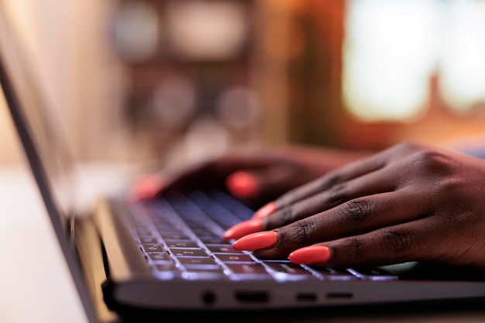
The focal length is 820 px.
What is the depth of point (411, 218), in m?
0.35
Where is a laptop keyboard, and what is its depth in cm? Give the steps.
Position in the image: (204, 247)
Edges: (132, 219), (395, 277)
Size in the image = √((395 − 132)² + (277 − 219)²) = 269 px
Real size ≈ 12.3 cm
Distance = focal length × real size / size in the image = 820 × 12.3 / 269 = 37.5 cm
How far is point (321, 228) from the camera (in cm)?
35.2
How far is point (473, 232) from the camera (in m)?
0.34
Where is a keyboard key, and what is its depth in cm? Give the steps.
Position in the image: (289, 271)
Edges: (264, 263), (315, 278)
Size in the image = √((315 − 264)² + (278 − 263)²) = 53 px
Real size ≈ 2.1 cm
Distance = focal length × real size / size in the image = 820 × 2.1 / 53 = 32.5 cm
